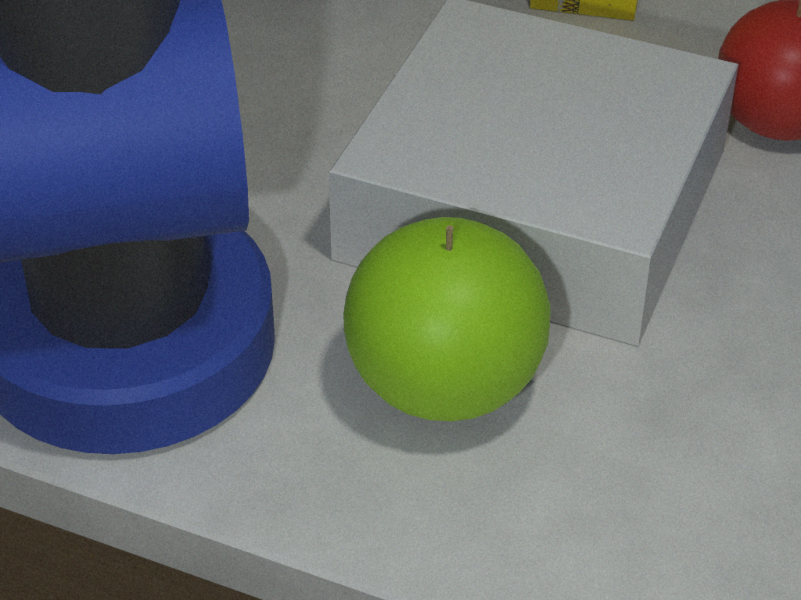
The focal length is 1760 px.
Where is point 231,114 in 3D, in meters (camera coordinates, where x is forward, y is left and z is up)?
(0.587, 0.056, 0.062)

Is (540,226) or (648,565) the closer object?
(648,565)

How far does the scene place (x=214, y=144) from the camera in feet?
1.93

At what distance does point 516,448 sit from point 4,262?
0.21m

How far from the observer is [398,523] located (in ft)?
2.10

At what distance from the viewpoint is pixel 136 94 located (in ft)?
1.91

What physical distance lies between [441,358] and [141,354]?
0.11 metres

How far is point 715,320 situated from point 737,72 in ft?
0.40

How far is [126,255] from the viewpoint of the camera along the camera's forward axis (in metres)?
0.62

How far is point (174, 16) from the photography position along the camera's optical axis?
0.59m

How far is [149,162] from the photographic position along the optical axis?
1.926 feet

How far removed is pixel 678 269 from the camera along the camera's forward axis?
2.420ft

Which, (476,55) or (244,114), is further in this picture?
(244,114)

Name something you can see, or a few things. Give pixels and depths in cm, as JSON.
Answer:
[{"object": "box", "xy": [543, 155], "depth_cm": 71.4}]

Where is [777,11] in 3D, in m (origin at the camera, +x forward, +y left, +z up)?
(0.773, -0.165, 0.127)

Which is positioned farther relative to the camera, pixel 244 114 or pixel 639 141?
pixel 244 114

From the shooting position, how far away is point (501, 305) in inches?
24.89

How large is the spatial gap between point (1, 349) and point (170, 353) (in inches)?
2.47
